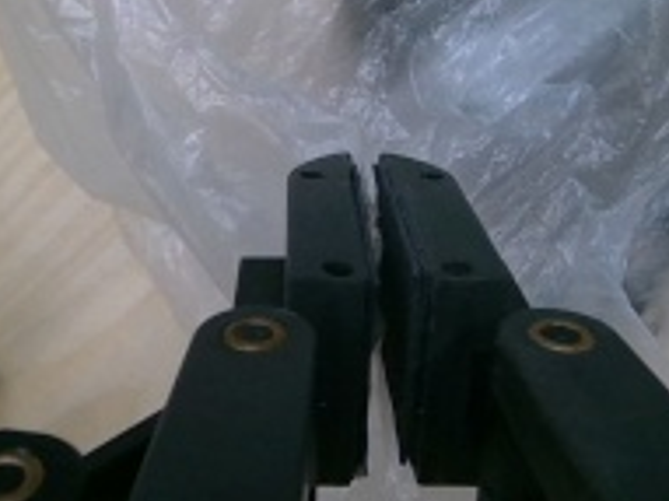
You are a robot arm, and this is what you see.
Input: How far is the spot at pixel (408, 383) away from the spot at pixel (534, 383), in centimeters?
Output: ~2.1 cm
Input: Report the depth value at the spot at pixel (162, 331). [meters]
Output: ~0.176 m
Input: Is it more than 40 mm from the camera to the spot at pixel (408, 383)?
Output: yes
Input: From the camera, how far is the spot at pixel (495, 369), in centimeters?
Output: ~7.7 cm
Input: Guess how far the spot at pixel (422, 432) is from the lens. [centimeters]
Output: ~8.6 cm
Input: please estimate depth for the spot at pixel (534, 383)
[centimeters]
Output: ~6.9 cm
